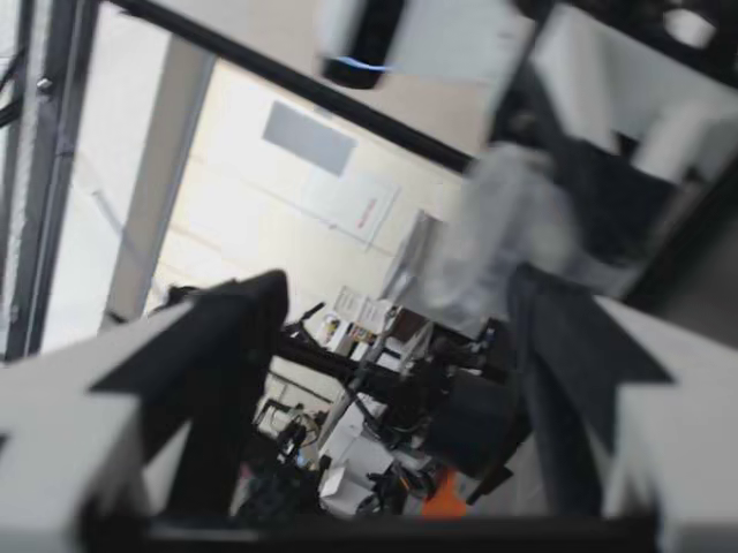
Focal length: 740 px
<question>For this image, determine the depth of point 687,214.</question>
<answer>approximately 22.3 in</answer>
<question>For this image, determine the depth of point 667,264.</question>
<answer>approximately 23.2 in</answer>
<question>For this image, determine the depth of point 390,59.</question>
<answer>approximately 11.9 in</answer>
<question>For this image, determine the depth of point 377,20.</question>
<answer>approximately 11.5 in</answer>
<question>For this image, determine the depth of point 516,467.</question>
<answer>approximately 28.1 in</answer>
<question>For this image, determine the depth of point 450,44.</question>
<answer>approximately 11.6 in</answer>
